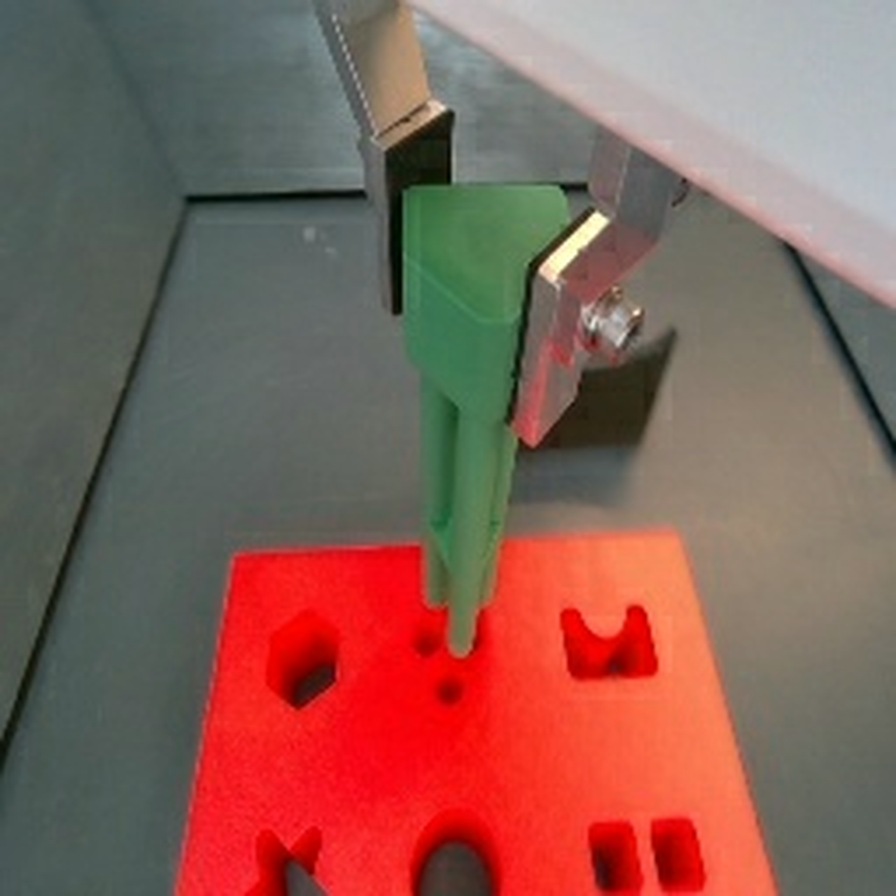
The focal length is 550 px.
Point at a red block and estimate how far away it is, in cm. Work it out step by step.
Position in the image: (351, 719)
Endpoints: (208, 712), (726, 712)
Span in pixels = 726 − 208 = 518 px
Actual span ≈ 22.6 cm
Depth = focal length × actual span ÷ span in pixels = 550 × 22.6 ÷ 518 = 24.0 cm
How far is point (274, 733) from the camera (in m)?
0.234
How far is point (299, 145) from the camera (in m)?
0.486
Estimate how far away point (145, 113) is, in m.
0.468
